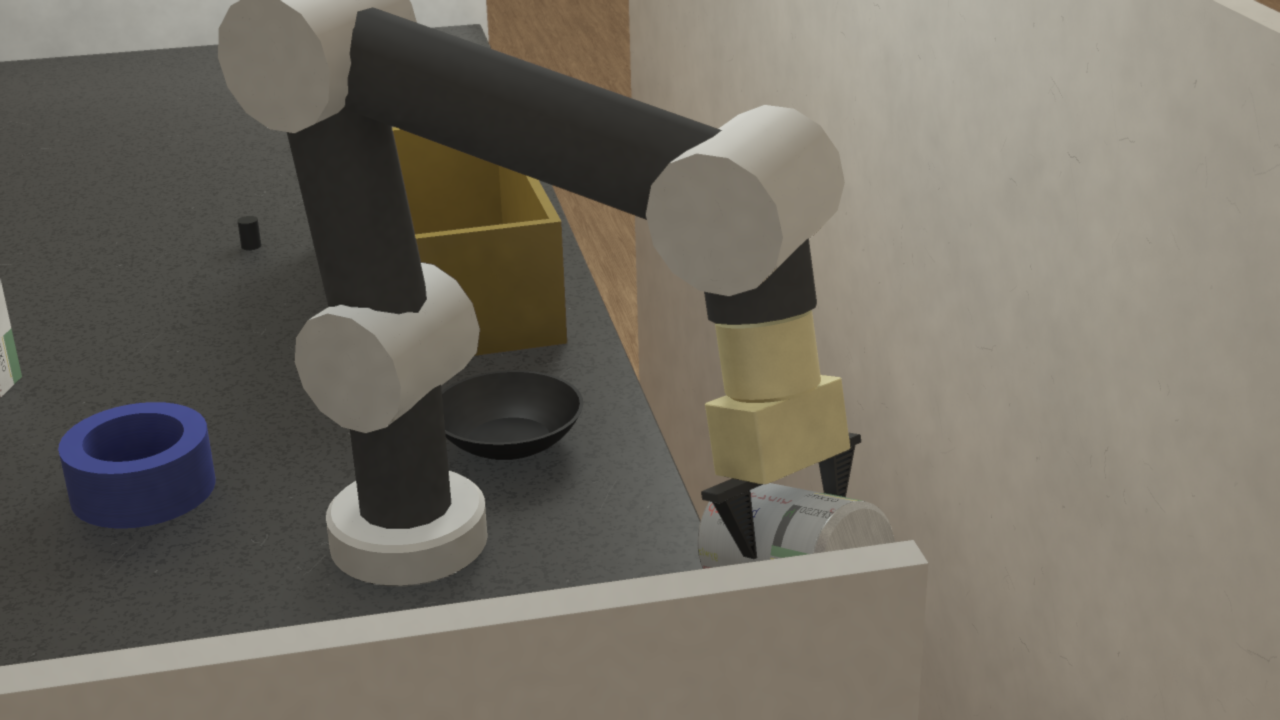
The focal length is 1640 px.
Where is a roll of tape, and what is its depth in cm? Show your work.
Pixel: (137, 481)
Endpoints: (65, 479), (210, 450)
Span in pixels = sqrt((210 - 65)^2 + (479 - 450)^2) = 148 px
True span: about 10.7 cm
Depth = focal length * true span / span in pixels = 1640 * 10.7 / 148 = 118.6 cm
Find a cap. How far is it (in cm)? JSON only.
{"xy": [249, 233], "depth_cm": 169.8}
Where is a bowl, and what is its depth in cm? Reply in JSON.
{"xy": [509, 413], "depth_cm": 136.7}
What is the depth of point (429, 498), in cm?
115.9
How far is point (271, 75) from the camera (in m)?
1.016
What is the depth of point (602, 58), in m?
5.120
